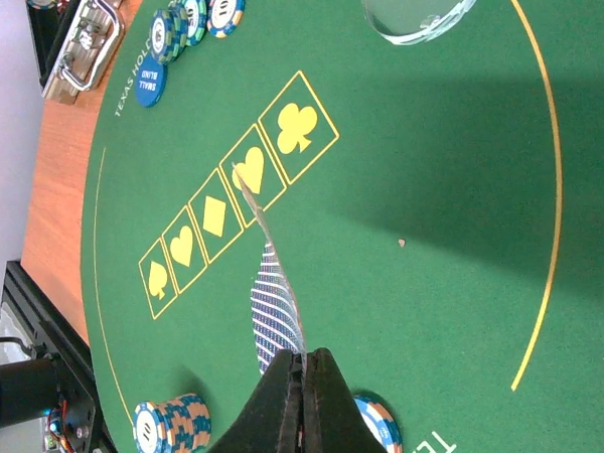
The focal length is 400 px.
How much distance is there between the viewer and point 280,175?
24.2 centimetres

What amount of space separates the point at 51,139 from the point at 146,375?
37.8 cm

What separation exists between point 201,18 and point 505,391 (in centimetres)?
30.5

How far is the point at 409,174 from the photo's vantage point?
187 mm

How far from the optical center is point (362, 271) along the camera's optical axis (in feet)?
0.656

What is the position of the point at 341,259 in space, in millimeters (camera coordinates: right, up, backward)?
(21, -17, -209)

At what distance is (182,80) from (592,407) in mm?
326

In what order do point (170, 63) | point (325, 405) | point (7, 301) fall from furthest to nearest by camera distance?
point (7, 301), point (170, 63), point (325, 405)

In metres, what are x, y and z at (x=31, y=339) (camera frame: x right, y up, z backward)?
(-0.372, -0.156, -0.534)

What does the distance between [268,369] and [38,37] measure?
1.997 feet

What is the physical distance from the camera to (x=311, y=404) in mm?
70

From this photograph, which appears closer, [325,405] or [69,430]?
[325,405]

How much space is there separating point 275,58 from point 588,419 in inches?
9.41

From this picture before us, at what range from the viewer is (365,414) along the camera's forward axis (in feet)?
0.609

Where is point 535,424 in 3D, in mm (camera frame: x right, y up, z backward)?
(88, -75, -147)

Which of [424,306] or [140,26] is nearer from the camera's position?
[424,306]

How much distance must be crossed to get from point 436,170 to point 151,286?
0.841 ft

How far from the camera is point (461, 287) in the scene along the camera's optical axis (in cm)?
16.8

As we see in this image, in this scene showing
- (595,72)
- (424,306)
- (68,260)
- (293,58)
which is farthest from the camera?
(68,260)

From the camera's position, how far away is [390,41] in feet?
0.647

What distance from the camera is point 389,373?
0.187 m

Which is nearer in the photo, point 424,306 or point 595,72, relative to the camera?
point 595,72

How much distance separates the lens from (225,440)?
0.187 feet
